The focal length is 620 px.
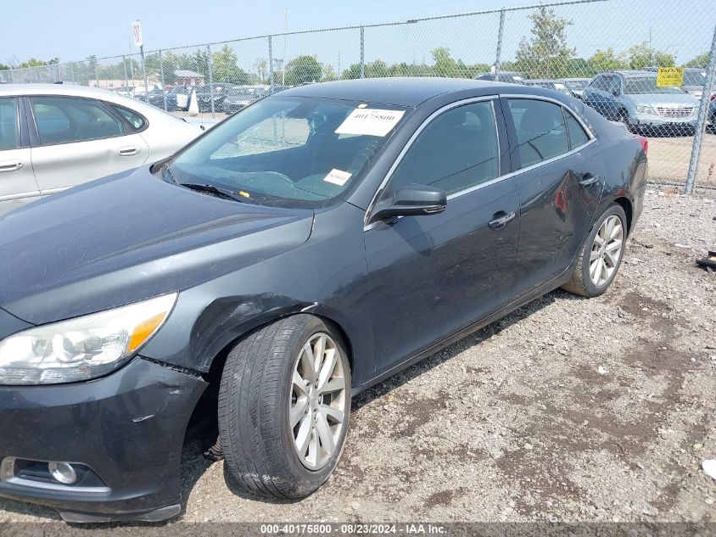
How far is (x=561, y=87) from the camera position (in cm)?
1199

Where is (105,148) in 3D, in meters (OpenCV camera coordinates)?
(-2.27, -1.08, 5.55)

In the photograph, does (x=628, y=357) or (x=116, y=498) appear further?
(x=628, y=357)

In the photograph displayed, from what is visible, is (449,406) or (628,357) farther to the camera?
(628,357)

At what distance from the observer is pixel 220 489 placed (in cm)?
261

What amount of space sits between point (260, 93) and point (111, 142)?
26.7ft

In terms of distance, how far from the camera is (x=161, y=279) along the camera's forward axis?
2.21m

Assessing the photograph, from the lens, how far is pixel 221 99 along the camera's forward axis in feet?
46.4

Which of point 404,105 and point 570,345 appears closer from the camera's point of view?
point 404,105

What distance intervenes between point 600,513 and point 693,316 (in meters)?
2.49

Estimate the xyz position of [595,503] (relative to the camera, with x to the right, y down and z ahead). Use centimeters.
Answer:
(101, 99, 261)

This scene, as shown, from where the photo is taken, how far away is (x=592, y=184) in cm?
414

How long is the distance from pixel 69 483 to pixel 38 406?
1.06 ft

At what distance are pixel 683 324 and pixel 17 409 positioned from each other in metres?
4.13

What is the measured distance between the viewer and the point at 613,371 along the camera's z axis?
3732 millimetres

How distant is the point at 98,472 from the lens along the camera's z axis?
6.91 ft

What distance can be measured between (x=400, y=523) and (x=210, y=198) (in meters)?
1.67

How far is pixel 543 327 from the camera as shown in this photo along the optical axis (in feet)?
14.0

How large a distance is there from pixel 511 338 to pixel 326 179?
6.16ft

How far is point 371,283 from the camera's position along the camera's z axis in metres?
2.72

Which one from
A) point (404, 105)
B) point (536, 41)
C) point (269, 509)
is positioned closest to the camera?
point (269, 509)

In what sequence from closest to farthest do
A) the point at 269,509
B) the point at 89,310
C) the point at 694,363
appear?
1. the point at 89,310
2. the point at 269,509
3. the point at 694,363

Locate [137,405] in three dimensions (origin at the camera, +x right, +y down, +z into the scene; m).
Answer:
(-0.74, 0.46, 2.07)
